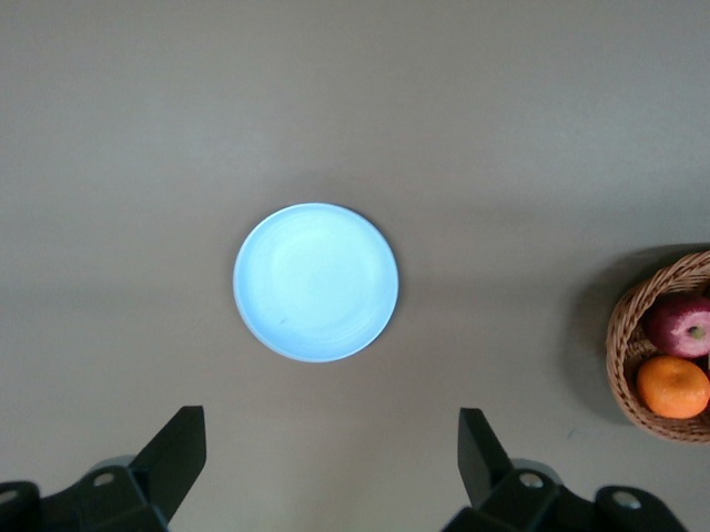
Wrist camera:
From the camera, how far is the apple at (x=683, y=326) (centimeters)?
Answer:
Its depth is about 46.3 cm.
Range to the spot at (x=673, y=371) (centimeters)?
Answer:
I'd estimate 50.5 cm.
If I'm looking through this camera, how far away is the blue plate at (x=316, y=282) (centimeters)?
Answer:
54.2 cm.
